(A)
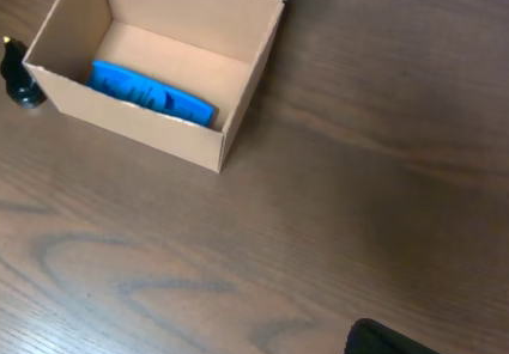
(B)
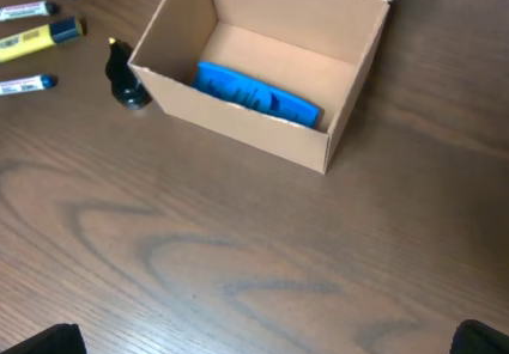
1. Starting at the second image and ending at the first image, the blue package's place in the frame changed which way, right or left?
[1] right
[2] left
2
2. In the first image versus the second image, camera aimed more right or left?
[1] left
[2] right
2
